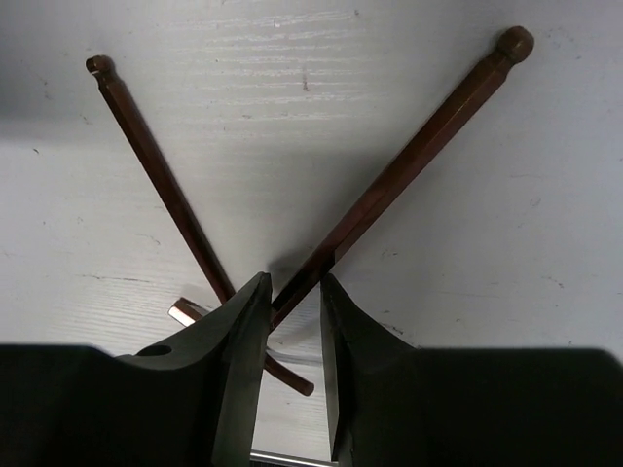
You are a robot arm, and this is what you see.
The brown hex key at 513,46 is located 102 millimetres from the end effector's fingertips.
